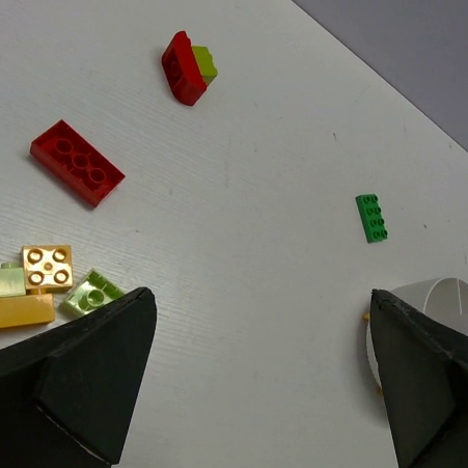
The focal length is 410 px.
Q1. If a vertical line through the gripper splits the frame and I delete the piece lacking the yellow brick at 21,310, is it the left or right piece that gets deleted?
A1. Right

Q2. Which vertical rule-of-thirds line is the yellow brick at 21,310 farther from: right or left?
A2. Right

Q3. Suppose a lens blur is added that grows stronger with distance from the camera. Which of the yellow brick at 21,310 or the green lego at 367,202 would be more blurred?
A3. The green lego

